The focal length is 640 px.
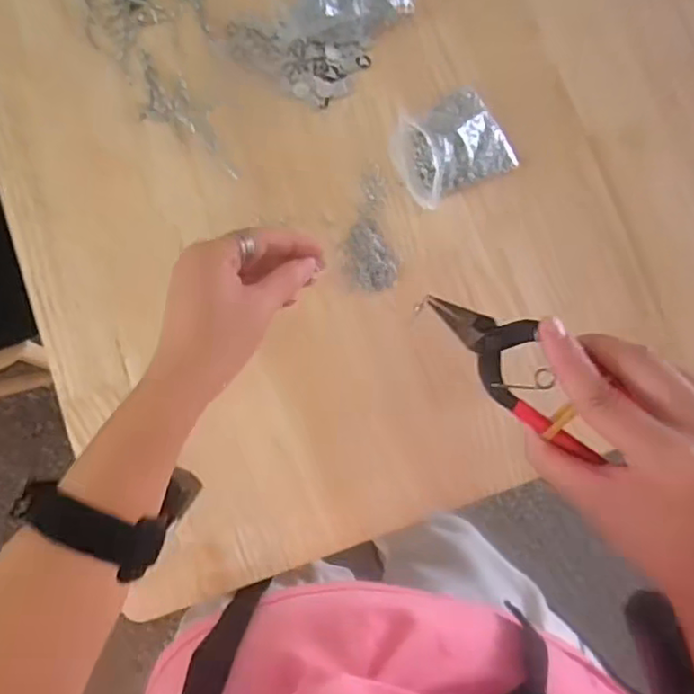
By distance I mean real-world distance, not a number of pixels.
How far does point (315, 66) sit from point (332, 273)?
200mm

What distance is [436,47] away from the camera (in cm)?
61.6

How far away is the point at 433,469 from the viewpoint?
0.563 m

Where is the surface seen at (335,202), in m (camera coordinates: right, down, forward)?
(-0.010, -0.135, 0.594)

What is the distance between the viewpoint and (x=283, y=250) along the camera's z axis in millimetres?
388

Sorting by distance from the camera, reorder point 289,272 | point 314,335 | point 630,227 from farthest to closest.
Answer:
point 630,227 > point 314,335 > point 289,272

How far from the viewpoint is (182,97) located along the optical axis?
58.8cm

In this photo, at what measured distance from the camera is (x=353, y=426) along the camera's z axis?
0.559 metres

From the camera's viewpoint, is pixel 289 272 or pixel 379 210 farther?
pixel 379 210

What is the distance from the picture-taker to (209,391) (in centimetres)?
36.3

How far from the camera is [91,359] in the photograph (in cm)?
55.0

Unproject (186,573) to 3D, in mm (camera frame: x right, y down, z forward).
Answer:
(-131, 184, 519)

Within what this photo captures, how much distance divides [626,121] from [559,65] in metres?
0.088

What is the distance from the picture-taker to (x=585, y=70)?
63.5cm

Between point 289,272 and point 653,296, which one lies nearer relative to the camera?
point 289,272

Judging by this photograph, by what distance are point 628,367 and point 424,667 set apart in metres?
0.215

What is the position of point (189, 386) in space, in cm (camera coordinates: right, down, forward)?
(-8.7, 2.2, 35.3)

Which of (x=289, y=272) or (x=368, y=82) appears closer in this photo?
(x=289, y=272)

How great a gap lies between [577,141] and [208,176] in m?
0.354

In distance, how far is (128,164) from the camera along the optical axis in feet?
1.881

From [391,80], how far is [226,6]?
16.9cm

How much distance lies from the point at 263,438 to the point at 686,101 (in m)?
0.523

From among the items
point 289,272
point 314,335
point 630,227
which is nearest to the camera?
point 289,272
